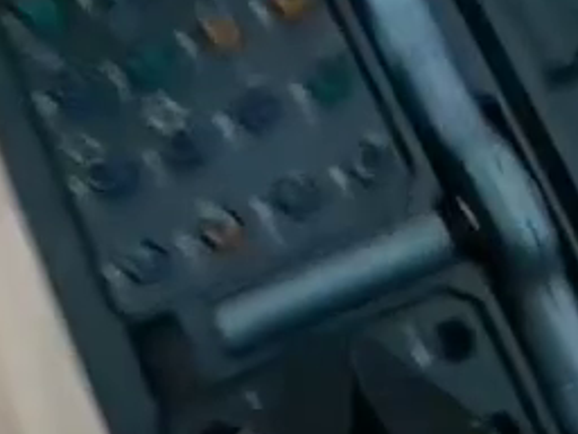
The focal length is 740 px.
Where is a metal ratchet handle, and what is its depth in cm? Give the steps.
Pixel: (506, 202)
Opposite edges: (472, 205), (531, 176)
Apparent span = sqrt((531 - 472)^2 + (205 - 176)^2) = 66 px
Real span: about 1.3 cm
Depth = focal length * real span / apparent span = 740 * 1.3 / 66 = 14.6 cm
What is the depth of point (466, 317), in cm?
13.1
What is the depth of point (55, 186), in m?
0.14
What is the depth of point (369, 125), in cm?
14.1
